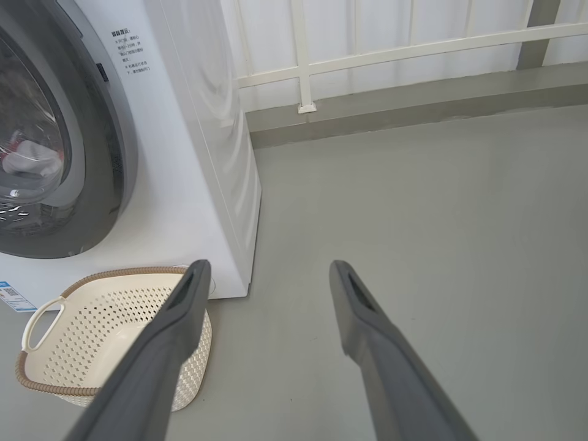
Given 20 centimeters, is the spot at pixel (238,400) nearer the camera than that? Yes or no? No.
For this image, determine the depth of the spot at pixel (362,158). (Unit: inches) 43.0
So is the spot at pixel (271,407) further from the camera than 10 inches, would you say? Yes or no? Yes.
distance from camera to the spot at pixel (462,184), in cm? 89.1
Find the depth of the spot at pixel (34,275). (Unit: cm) 56.6
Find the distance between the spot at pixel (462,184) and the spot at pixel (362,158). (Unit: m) 0.325
